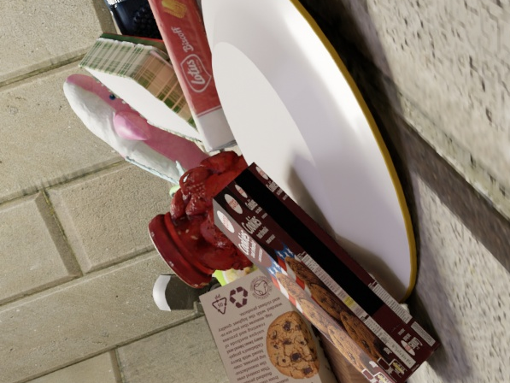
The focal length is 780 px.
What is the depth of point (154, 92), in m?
0.762
